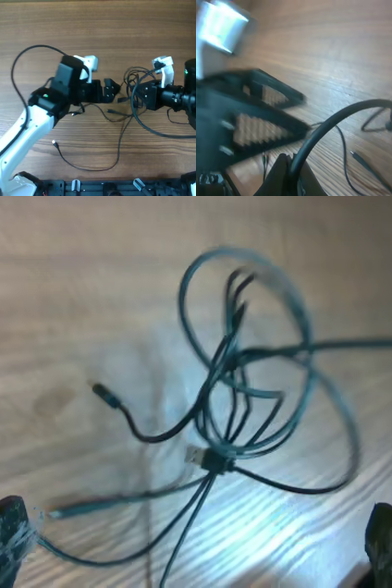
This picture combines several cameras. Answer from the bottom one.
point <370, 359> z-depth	495 mm
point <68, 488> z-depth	235 mm
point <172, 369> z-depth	293 mm
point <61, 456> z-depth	234 mm
